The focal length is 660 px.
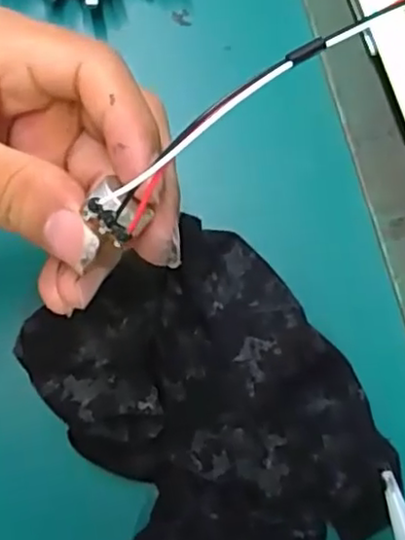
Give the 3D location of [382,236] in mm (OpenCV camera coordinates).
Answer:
(85, -17, 312)

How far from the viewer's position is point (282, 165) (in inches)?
12.88

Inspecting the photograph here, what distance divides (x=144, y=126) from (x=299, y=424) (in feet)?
0.554

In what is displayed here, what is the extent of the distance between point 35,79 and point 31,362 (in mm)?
124

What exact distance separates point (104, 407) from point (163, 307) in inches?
2.00

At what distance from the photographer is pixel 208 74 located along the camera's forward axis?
1.068 ft

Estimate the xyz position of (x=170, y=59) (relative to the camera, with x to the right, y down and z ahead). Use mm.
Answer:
(-16, -109, 325)

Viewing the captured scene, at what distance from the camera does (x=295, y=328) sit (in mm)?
284

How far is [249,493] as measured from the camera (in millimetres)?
281

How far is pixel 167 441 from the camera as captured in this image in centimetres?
26.2

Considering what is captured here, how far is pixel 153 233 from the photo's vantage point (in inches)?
6.87

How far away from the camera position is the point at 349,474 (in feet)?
0.923

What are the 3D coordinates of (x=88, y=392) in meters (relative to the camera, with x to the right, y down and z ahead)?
(-0.042, 0.043, 0.254)

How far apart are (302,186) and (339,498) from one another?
5.51 inches

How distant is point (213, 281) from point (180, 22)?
0.137 m

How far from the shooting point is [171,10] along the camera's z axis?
1.070ft

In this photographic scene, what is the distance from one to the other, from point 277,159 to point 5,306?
0.554 feet

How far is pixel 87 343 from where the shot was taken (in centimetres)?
26.8
